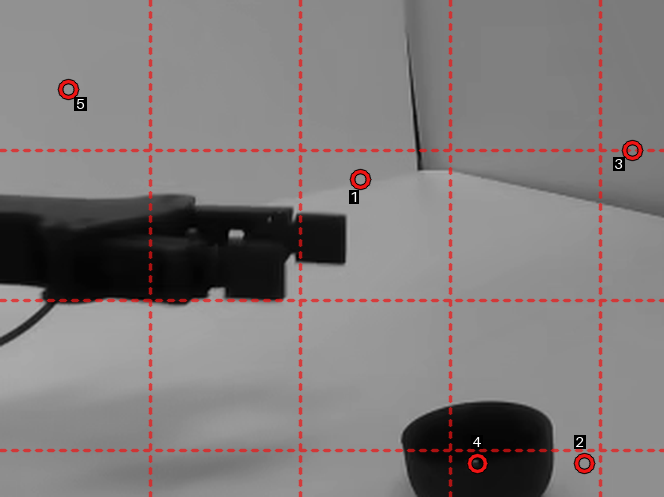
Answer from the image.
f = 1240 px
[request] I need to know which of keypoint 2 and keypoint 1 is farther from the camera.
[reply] Keypoint 1.
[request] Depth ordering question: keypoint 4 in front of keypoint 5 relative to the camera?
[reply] Yes.
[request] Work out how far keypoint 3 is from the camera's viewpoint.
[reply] Approx. 31.7 inches.
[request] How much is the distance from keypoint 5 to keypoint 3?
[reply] Approx. 15.0 inches.
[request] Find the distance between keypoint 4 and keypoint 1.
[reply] Approx. 23.7 inches.
